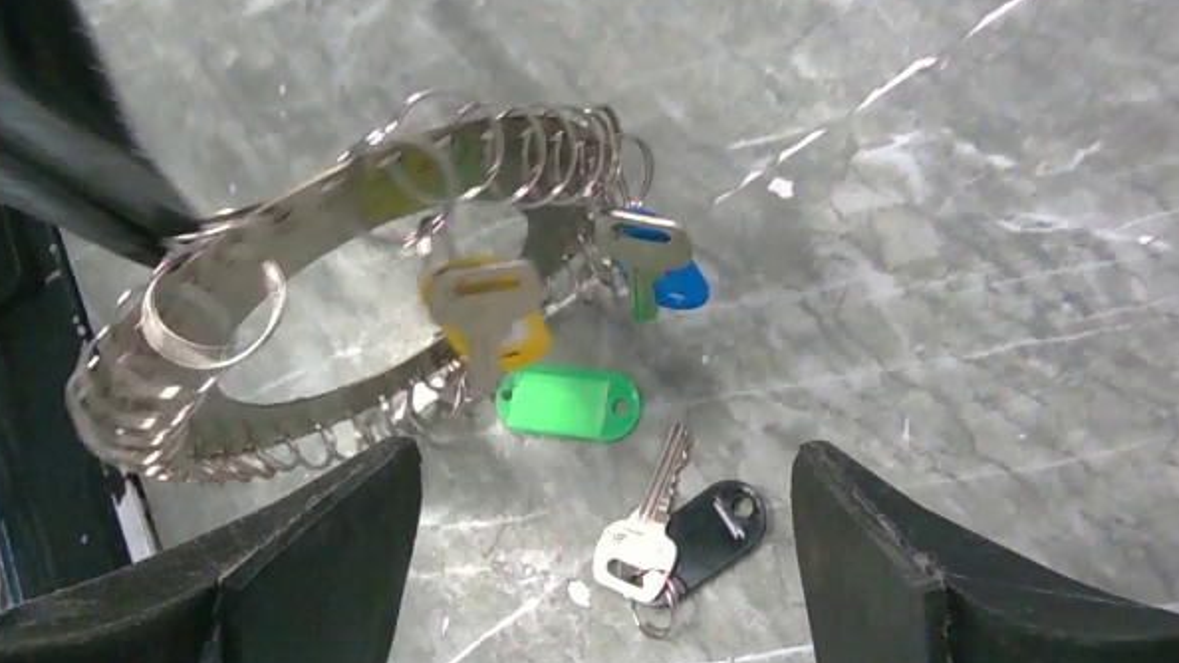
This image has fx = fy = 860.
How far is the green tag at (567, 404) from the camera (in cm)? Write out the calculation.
Real span ≈ 2.2 cm
Edge pixels: (564, 437), (572, 368)
Span in the image = √((572 - 564)² + (437 - 368)²) = 69 px
Depth = focal length × real span / span in the image = 860 × 2.2 / 69 = 27.4 cm
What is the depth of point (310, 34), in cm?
34.9
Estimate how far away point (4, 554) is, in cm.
32.8
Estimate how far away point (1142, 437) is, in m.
0.231
